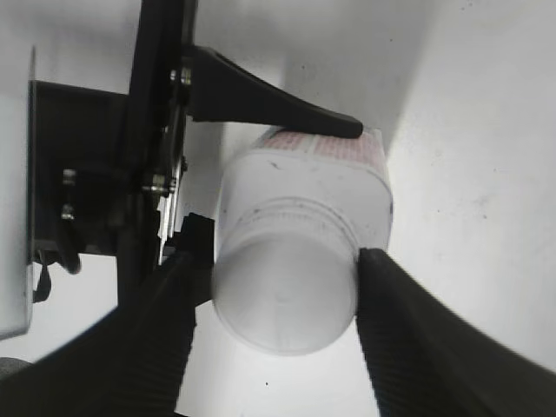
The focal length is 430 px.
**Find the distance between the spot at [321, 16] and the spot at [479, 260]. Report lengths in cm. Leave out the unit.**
15

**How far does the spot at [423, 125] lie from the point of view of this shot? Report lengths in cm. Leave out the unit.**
21

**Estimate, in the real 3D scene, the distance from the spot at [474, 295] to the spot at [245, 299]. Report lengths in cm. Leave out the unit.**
17

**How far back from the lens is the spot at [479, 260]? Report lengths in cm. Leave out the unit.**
23

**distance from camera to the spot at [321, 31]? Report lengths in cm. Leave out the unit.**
21

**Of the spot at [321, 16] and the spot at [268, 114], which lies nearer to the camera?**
spot at [268, 114]

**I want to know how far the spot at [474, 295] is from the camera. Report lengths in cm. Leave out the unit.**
23

